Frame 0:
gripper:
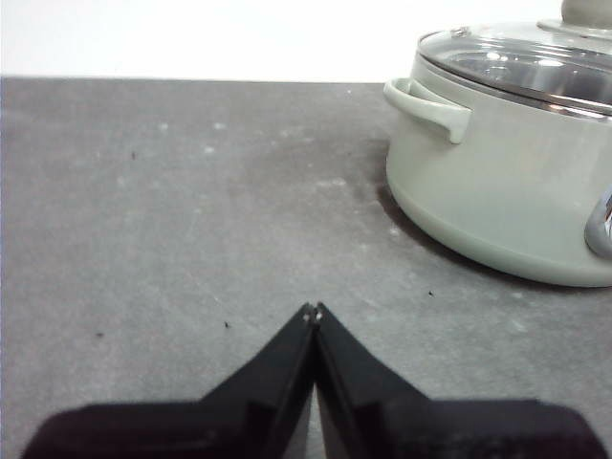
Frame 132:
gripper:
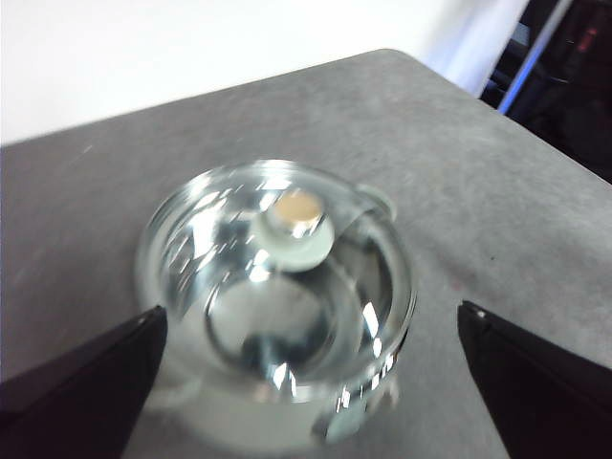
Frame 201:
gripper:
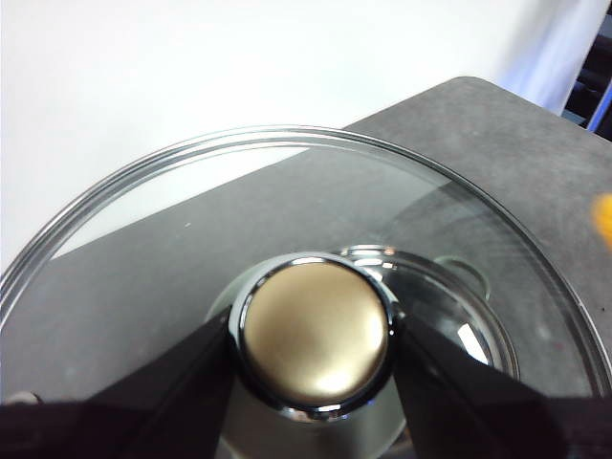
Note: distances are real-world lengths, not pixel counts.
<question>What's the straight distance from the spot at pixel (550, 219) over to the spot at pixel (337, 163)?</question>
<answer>~363 millimeters</answer>
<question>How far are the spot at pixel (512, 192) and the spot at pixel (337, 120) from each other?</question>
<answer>~350 millimeters</answer>
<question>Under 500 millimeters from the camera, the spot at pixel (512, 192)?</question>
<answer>nope</answer>
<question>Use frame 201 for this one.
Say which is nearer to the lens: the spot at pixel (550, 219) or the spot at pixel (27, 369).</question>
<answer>the spot at pixel (27, 369)</answer>
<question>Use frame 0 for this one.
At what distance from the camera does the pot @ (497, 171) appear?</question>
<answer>~285 millimeters</answer>
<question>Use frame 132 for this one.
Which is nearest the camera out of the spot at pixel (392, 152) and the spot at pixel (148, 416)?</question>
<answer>the spot at pixel (148, 416)</answer>
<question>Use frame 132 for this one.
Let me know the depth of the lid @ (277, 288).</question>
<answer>~513 millimeters</answer>
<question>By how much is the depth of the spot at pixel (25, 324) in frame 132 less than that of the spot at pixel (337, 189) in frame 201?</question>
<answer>304 millimeters</answer>
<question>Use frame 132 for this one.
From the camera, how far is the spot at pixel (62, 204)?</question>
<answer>~553 millimeters</answer>
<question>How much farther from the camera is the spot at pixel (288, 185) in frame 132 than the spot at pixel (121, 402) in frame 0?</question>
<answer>236 millimeters</answer>
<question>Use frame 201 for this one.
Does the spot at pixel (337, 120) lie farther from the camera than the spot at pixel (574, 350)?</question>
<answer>yep</answer>
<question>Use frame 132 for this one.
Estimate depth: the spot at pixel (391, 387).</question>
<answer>~366 millimeters</answer>
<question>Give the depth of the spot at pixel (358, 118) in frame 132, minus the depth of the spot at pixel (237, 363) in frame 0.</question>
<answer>568 millimeters</answer>
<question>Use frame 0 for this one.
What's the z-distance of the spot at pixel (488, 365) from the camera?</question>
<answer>~265 millimeters</answer>
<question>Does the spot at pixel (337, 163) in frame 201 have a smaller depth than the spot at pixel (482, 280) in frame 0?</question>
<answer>nope</answer>
